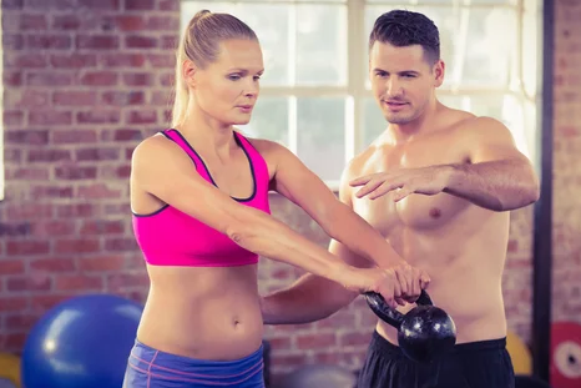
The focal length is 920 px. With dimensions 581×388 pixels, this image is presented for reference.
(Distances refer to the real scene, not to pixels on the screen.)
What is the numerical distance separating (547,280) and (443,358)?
2085 mm

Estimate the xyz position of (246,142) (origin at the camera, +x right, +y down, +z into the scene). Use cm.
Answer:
(-10, -12, 211)

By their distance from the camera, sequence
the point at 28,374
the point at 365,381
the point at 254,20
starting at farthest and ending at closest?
the point at 254,20
the point at 28,374
the point at 365,381

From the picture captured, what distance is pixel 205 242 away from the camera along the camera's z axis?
1964mm

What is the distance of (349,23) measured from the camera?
495 centimetres

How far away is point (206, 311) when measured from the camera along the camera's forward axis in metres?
1.98

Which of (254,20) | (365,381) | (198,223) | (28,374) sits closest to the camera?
(198,223)

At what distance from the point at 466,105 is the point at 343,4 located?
0.90 metres

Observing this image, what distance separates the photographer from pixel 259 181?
207 centimetres

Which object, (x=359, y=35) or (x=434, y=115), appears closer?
(x=434, y=115)

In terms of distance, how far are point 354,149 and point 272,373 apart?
1279 millimetres

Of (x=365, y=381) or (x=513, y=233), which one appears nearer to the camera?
(x=365, y=381)

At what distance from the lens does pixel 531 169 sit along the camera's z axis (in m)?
2.15

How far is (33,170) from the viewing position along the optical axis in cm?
458

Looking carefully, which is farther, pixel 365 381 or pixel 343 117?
pixel 343 117

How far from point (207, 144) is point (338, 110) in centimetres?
303

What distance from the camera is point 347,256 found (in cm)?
239

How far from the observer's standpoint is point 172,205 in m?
1.92

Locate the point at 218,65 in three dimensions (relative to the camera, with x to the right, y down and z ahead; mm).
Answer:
(-152, -272, 1965)

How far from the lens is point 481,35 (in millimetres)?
5134

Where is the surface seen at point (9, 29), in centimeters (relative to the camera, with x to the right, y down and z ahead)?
(-137, -80, 453)

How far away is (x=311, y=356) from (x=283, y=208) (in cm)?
80

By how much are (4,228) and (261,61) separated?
295 cm
